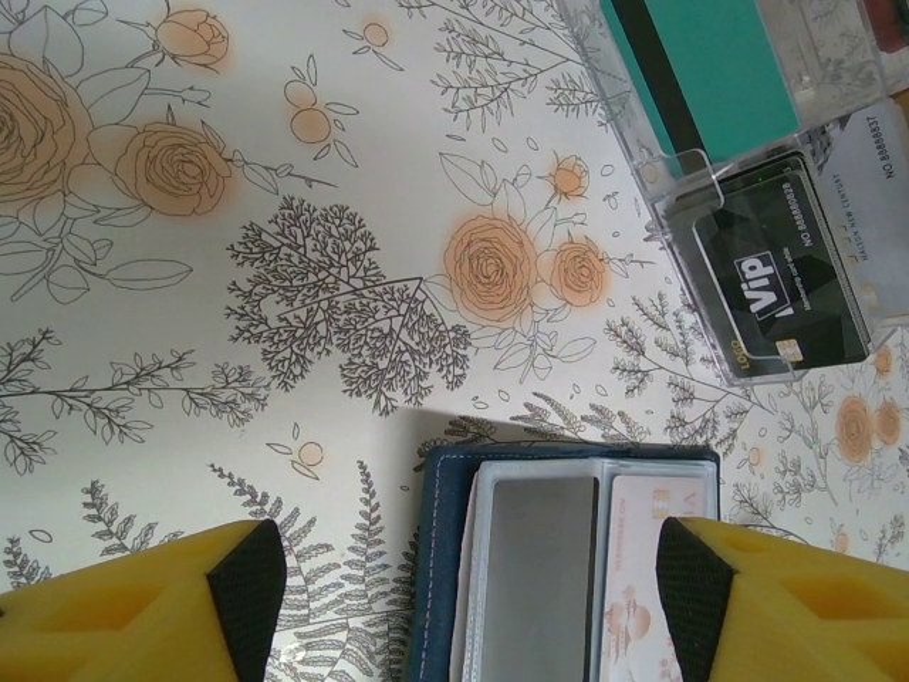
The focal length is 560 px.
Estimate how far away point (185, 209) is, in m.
0.155
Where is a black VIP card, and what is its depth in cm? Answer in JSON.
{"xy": [769, 284], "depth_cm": 22.2}
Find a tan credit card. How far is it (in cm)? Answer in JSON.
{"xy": [639, 654], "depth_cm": 21.5}
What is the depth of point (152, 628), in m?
0.059
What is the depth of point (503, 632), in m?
0.176
